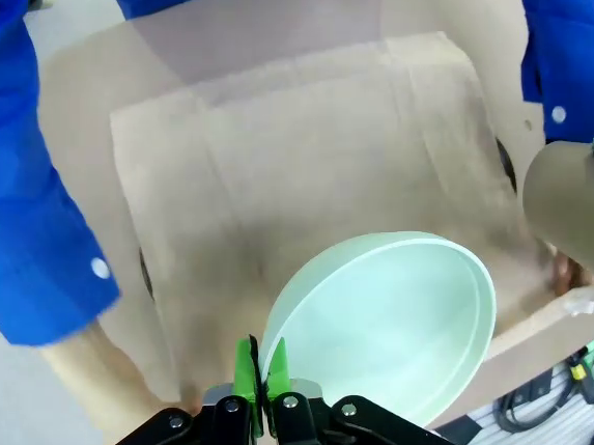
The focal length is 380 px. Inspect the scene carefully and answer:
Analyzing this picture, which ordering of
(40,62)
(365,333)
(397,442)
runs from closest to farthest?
(397,442) → (365,333) → (40,62)

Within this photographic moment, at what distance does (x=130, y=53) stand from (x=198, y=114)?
0.12 meters

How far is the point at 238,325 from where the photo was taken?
384 millimetres

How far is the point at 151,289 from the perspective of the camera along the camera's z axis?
0.38 m

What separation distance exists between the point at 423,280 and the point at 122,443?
0.13 metres

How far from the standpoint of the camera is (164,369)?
389 millimetres

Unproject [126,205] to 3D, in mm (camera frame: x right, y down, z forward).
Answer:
(-183, -19, 378)

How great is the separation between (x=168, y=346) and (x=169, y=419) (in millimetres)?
325

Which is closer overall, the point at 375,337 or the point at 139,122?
the point at 375,337

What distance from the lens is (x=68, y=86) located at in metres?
0.36

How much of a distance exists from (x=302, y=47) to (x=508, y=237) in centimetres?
32.5

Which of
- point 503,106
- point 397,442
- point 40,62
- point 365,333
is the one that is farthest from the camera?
point 503,106

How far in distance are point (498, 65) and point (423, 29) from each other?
0.11 metres

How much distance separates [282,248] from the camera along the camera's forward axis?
39.1 centimetres

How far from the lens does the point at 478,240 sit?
406 millimetres

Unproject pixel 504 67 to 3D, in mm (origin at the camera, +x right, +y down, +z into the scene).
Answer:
(275, -208, 420)

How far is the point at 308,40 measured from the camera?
1.287 ft

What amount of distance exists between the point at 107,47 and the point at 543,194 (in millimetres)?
445

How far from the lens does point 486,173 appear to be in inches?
15.99

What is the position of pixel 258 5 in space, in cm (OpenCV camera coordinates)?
(-4.3, -25.1, 38.5)

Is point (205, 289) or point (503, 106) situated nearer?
point (205, 289)

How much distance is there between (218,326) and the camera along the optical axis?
38.3 cm

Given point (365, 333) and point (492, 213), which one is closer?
point (365, 333)
